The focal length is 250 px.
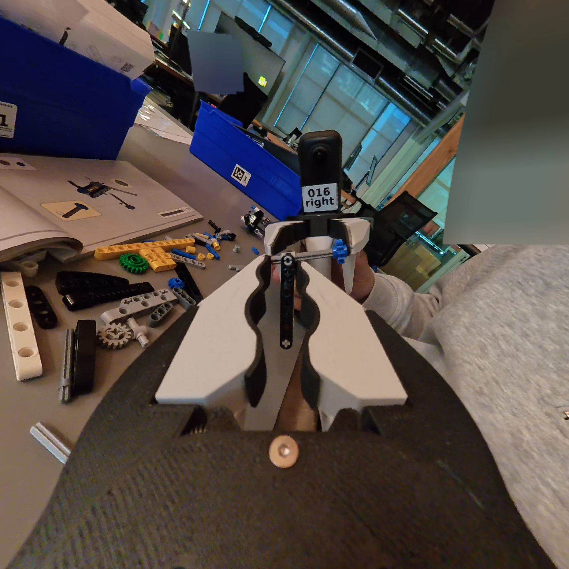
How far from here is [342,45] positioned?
187.17 inches

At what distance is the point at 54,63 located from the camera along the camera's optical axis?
0.206 metres

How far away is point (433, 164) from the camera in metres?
2.429

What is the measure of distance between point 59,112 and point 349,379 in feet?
1.121

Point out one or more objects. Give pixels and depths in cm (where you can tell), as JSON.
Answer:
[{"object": "white beam", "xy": [19, 323], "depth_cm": 13.0}, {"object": "green gear", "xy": [132, 262], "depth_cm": 20.6}, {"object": "thin black beam", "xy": [286, 303], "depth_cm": 14.1}, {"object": "open instruction booklet", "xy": [89, 199], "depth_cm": 23.7}, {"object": "grey gear", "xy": [114, 334], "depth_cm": 15.3}, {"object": "grey axle", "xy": [312, 256]}]

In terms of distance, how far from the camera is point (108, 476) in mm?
50

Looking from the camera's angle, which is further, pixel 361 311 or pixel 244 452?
pixel 361 311

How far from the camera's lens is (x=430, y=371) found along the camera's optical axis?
7.0 cm

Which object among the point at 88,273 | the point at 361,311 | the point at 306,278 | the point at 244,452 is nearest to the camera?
the point at 244,452

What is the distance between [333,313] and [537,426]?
155mm

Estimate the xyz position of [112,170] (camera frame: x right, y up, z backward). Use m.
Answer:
(-0.209, 0.139, -0.303)

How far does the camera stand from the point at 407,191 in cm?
256.4

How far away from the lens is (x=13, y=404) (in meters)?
0.112

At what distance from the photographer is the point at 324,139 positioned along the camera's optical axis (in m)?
0.243

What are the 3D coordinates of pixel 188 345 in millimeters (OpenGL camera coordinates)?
(-30, -20, -79)

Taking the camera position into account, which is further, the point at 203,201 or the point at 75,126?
the point at 203,201

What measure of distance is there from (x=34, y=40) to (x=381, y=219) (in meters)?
2.535

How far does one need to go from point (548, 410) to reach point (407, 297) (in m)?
0.203
